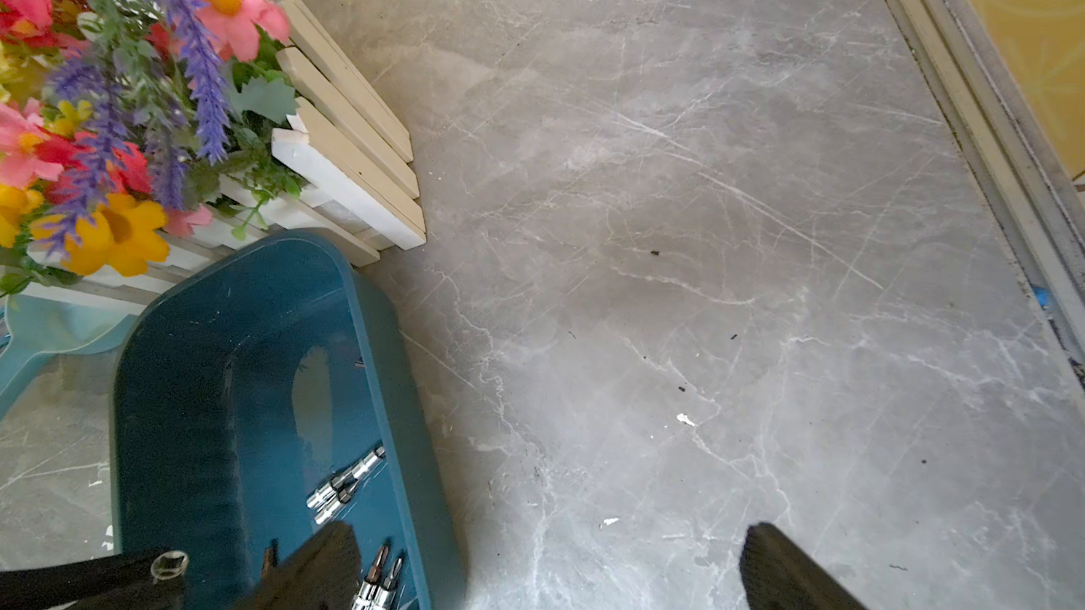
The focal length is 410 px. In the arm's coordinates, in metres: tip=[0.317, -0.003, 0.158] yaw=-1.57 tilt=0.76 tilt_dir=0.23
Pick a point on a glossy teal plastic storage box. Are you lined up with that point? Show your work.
Glossy teal plastic storage box: pixel (265, 384)
Where the gripper would land if it went straight down: (601, 477)
Offset right in the image: about -0.238 m
Offset up in the image: about 0.052 m
Image right, in the arm's axes = (cos(yaw), sin(yaw)) = (cos(-1.57), sin(-1.57)) = (0.001, -1.000)
Image up, in the arm's axes = (-sin(yaw), cos(yaw)) = (1.000, 0.001)
Move = offset right * image right + offset up * image up = -0.238 * (0.001, -1.000) + 0.052 * (1.000, 0.001) = (0.052, 0.238) m
Goal = tip + move = (0.317, -0.003) + (0.052, 0.238) = (0.369, 0.235) m
Distance to move = sqrt(0.052^2 + 0.238^2) = 0.244 m
Lined up (within 0.02 m)? 0.244 >= 0.02, so no
